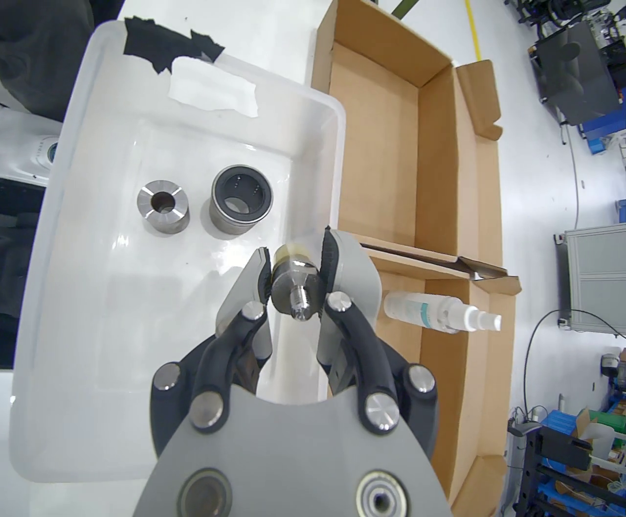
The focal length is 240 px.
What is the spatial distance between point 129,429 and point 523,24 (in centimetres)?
514.9

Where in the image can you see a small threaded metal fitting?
(291,280)

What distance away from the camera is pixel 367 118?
0.350 meters

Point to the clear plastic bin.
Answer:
(68,162)

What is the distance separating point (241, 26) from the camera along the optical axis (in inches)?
11.36

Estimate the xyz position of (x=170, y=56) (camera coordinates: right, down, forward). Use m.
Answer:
(-0.102, -0.147, 0.170)

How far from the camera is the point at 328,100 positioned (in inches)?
8.20

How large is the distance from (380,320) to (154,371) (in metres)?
0.274

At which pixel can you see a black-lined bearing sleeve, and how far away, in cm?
[240, 198], 24.9 cm

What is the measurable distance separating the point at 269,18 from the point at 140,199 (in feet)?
1.030

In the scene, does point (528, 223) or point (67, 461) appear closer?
point (67, 461)

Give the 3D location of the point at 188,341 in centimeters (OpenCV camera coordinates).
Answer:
(-11.9, 9.4, 23.6)

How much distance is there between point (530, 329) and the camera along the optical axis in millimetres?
1802

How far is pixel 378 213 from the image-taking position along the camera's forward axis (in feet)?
1.120

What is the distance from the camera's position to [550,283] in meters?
2.066

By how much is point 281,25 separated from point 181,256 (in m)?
0.343

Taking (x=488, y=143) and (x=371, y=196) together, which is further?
(x=488, y=143)

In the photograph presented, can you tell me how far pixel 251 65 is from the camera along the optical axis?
181 mm

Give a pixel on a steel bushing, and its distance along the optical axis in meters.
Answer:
(164, 204), 0.204 meters

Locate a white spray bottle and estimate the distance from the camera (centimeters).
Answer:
(436, 314), 25.0 centimeters

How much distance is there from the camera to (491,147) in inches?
19.68

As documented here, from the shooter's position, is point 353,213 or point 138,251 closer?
point 138,251
